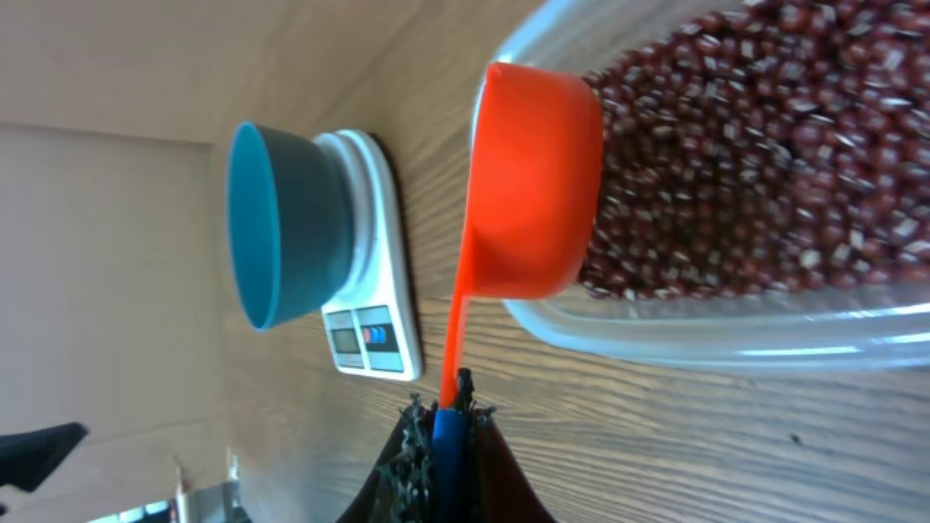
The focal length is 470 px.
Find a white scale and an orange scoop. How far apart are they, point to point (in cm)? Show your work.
White scale: pixel (369, 320), depth ≈ 40.1 cm
Orange scoop: pixel (538, 150), depth ≈ 10.8 cm
Offset across the image ≈ 12.2 cm
Depth offset = 40.1 - 10.8 = 29.3 cm
Total distance = √(offset across the image² + depth offset²) = √(12.2² + 29.3²) = 31.7 cm
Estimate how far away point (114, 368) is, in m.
0.954
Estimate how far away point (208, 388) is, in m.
1.065
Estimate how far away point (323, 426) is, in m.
0.567
